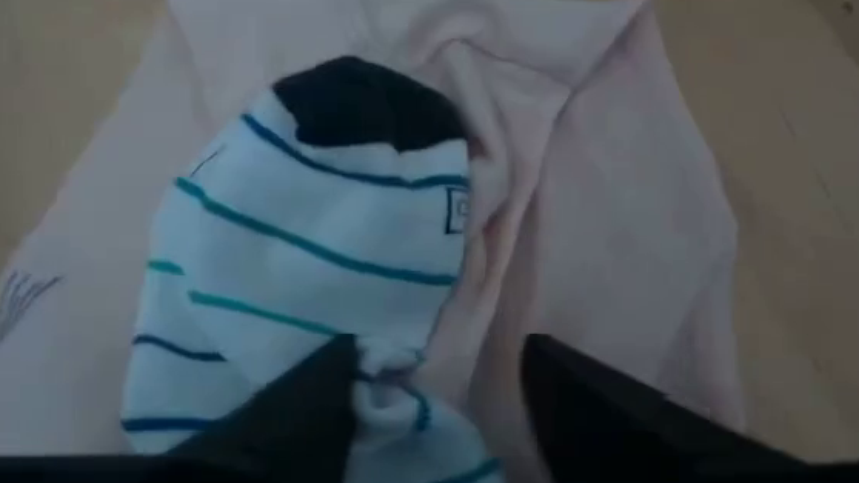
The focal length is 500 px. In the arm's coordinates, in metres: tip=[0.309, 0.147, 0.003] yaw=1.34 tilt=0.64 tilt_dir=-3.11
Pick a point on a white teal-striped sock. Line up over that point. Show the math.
White teal-striped sock: at (314, 282)
Going straight down, the gripper lands at: (442, 352)
Error right in the picture: about -0.024 m
Error up in the picture: about 0.013 m
Picture right, in the arm's axes = (cos(yaw), sin(yaw)) = (cos(1.34), sin(1.34)) = (0.229, 0.973)
Picture up, in the arm's axes = (-sin(yaw), cos(yaw)) = (-0.973, 0.229)
Move = error right * picture right + error up * picture up = -0.024 * (0.229, 0.973) + 0.013 * (-0.973, 0.229) = (-0.018, -0.020) m
Goal = tip + move = (0.309, 0.147) + (-0.018, -0.020) = (0.291, 0.127) m
Distance to move = sqrt((-0.018)^2 + (-0.020)^2) = 0.027 m
Already lined up (within 0.02 m)? 0.027 >= 0.02, so no
